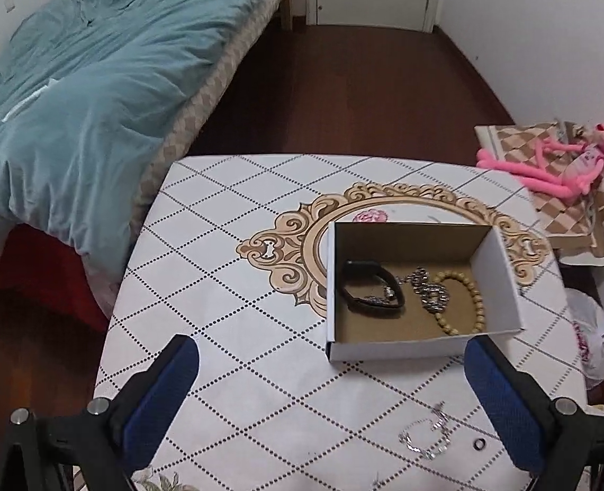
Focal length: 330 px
camera-nearest of the spot at x=345, y=15 and the spot at x=107, y=404:
the spot at x=107, y=404
the spot at x=198, y=12 compared to the spot at x=240, y=130, nearer:
the spot at x=198, y=12
depth of the spot at x=582, y=177:
569 mm
